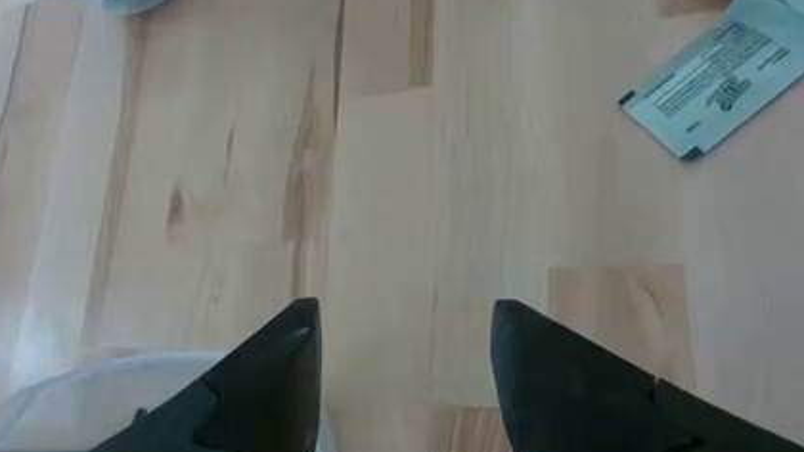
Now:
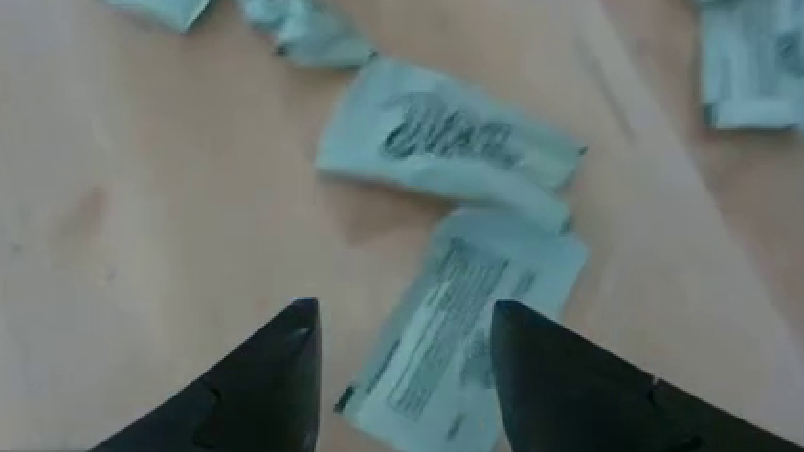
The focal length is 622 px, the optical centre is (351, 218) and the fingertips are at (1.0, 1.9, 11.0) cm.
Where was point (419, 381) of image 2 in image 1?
[678, 96]
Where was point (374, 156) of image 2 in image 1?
out of view
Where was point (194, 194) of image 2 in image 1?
out of view
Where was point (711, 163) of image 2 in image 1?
out of view
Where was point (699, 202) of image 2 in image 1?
out of view
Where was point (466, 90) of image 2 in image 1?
out of view
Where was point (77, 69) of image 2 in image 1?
out of view
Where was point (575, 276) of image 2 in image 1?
out of view
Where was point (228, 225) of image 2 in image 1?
out of view
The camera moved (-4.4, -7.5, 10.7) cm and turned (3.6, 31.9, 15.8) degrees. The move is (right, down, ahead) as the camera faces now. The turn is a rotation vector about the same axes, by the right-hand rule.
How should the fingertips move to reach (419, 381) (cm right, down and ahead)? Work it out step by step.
Same point in image 1: (678, 96)
Lens distortion: small
With the camera's turn undone = (678, 96) rotated by (-3.6, -31.9, -15.8) degrees = (274, 117)
Disparity in y = 117 - 381 = -264 px
Pixels from centre = 117 - 218 = -101 px
Depth = (focal length × move down - pixels from centre × move ahead) / disparity = (622 × (-7.5) - (-101) × 10.7) / (-264) = (-4665 - (-1080.7)) / (-264) = -3584.3 / (-264) = 13.6 cm
Right of the camera = (x - centre x) × depth / focal length = (419 - 351) × 13.6 / 622 = 1.5 cm
Down from the camera = (y - centre y) × depth / focal length = (381 - 218) × 13.6 / 622 = 3.6 cm
From the fingertips = (right, down, depth) - fingertips = (1.5, 3.6, 13.6) - (1.0, 1.9, 11.0) = (0.5, 1.7, 2.6) cm
Between the fingers? no
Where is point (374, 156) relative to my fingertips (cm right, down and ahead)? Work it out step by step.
Same point in image 1: out of view, so can't triangulate
Depth by eye ≈ 14.8 cm
Right of the camera = (x - centre x) × depth / focal length = (374 - 351) × 14.8 / 622 = 0.5 cm
Down from the camera = (y - centre y) × depth / focal length = (156 - 218) × 14.8 / 622 = -1.5 cm
From the fingertips = (right, down, depth) - fingertips = (0.5, -1.5, 14.8) - (1.0, 1.9, 11.0) = (-0.5, -3.4, 3.8) cm
Between the fingers? no
